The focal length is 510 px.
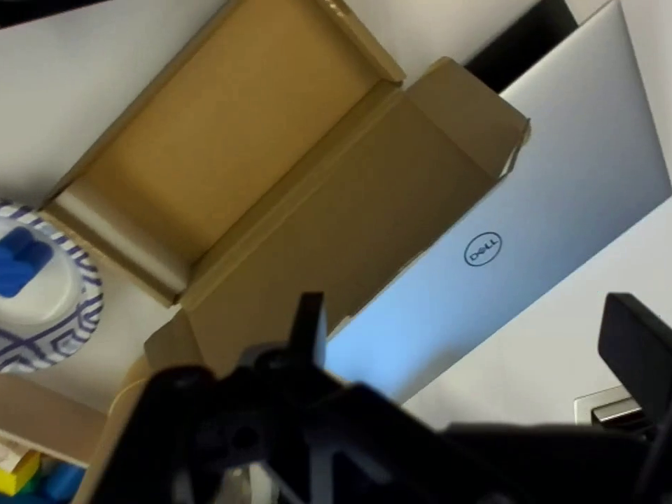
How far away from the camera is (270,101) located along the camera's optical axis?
402 mm

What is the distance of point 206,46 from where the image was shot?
0.38m

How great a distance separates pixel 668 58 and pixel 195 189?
417mm

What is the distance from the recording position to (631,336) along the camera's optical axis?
0.445 ft

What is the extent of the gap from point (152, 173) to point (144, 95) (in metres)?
0.06

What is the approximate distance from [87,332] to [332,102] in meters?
0.27

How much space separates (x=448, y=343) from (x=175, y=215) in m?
0.27

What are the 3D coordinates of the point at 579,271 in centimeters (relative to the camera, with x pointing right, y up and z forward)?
(24.7, -2.0, 50.5)

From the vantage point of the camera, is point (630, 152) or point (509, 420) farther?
point (509, 420)

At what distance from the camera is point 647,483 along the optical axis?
0.230 feet

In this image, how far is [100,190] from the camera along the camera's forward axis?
405mm

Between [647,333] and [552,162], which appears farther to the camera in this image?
[552,162]

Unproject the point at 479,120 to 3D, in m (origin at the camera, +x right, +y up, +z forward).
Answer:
(0.086, 0.079, 0.303)

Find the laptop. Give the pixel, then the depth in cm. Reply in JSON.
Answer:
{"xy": [543, 160], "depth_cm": 38.4}

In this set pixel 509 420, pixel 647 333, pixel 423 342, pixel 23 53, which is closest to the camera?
pixel 647 333

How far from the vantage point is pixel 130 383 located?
1.501 feet

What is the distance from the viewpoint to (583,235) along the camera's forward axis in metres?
0.45

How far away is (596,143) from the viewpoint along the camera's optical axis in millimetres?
392
